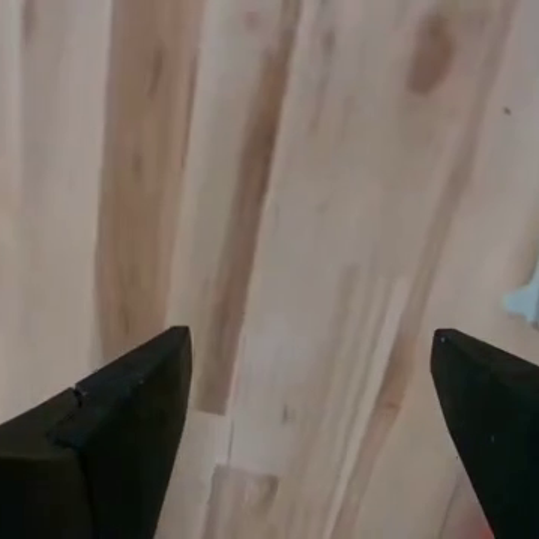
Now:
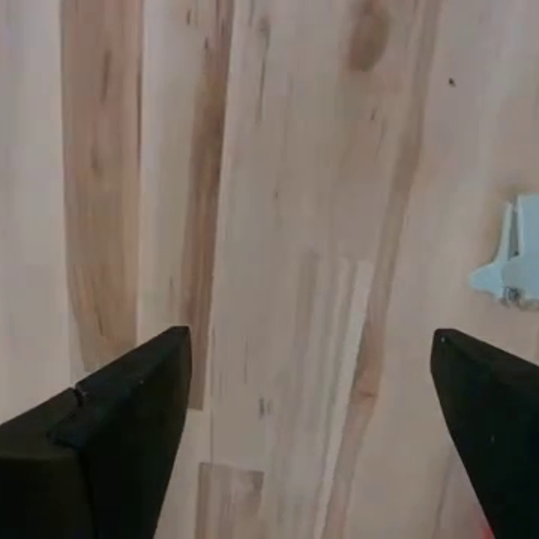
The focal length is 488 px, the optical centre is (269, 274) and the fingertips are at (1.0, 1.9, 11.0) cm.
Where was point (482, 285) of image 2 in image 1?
[515, 307]
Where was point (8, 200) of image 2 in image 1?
[36, 195]
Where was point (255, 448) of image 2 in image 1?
[274, 453]
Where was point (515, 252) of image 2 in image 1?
out of view
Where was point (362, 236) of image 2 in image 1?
[403, 254]
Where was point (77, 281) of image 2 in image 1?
[104, 281]
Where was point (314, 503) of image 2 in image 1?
[326, 508]
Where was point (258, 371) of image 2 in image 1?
[285, 379]
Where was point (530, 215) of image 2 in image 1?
out of view
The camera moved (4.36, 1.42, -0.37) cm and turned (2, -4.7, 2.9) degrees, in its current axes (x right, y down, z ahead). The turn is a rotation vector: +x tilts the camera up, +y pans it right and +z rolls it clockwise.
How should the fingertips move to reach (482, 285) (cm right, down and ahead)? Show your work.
Match in image 1: (515, 307)
Lens distortion: small
Without the rotation = (515, 307) rotated by (-2, 4.7, -2.9) degrees = (570, 312)
Shift in x = 570 - 482 = 88 px
Pixels from centre = 570 - 269 = 301 px
Depth = (focal length * move right - pixels from centre * move ahead) / shift = (488 * 4.36 - 301 * (-0.37)) / 88 = (2127.68 - (-111.37)) / 88 = 2239.05 / 88 = 25.4 cm
Right of the camera = (x - centre x) * depth / focal length = (482 - 269) * 25.4 / 488 = 11.1 cm
Down from the camera = (y - centre y) * depth / focal length = (285 - 274) * 25.4 / 488 = 0.6 cm
From the fingertips = (right, down, depth) - fingertips = (11.1, 0.6, 25.4) - (1.0, 1.9, 11.0) = (10.1, -1.3, 14.4) cm
If I closed now, would that point be between the fingertips? no
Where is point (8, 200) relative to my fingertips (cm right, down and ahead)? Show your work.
Match in image 1: (36, 195)
Lens distortion: small
Without the rotation = (36, 195) rotated by (-2, 4.7, -2.9) degrees = (81, 225)
Shift in x = 81 - 8 = 73 px
Pixels from centre = 81 - 269 = -188 px
Depth = (focal length * move right - pixels from centre * move ahead) / shift = (488 * 4.36 - (-188) * (-0.37)) / 73 = (2127.68 - 69.56) / 73 = 2058.12 / 73 = 28.2 cm
Right of the camera = (x - centre x) * depth / focal length = (8 - 269) * 28.2 / 488 = -15.1 cm
Down from the camera = (y - centre y) * depth / focal length = (200 - 274) * 28.2 / 488 = -4.3 cm
From the fingertips = (right, down, depth) - fingertips = (-15.1, -4.3, 28.2) - (1.0, 1.9, 11.0) = (-16.1, -6.2, 17.2) cm
If I closed now, would that point be between the fingertips? no
